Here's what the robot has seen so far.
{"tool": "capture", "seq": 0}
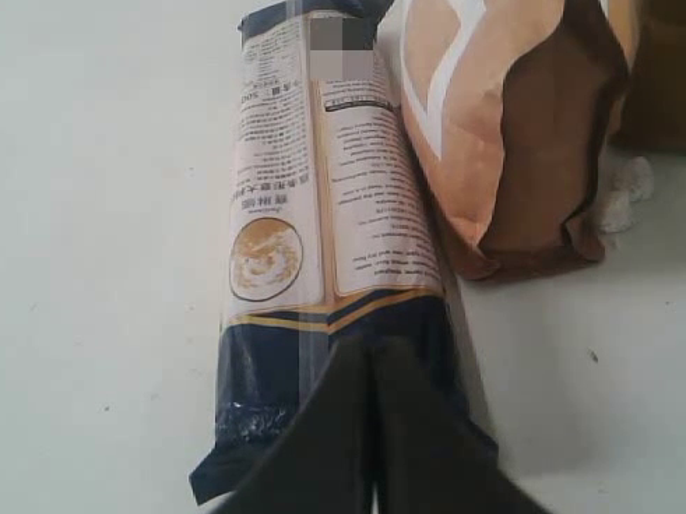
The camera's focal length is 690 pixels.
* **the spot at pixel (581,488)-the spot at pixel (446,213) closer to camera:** the spot at pixel (581,488)
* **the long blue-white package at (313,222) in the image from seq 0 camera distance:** 11.0 inches
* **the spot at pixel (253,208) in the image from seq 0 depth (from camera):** 11.6 inches
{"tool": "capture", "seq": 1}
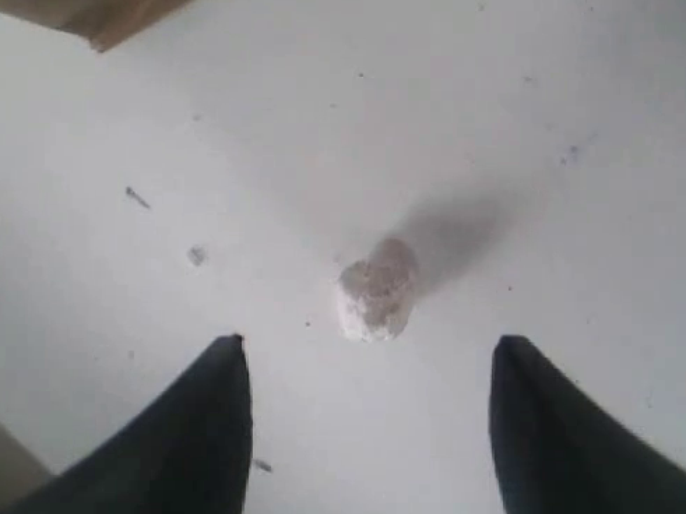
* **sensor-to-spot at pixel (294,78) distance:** 6.4 inches
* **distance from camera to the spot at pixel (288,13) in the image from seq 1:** 6.3 inches
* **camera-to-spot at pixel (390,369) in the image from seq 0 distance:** 4.0 inches
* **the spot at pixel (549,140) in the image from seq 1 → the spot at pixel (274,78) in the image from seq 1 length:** 2.6 inches
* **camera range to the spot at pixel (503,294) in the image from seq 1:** 6.6 inches
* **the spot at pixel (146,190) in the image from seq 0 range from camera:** 13.9 inches
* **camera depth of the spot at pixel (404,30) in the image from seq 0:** 11.2 inches
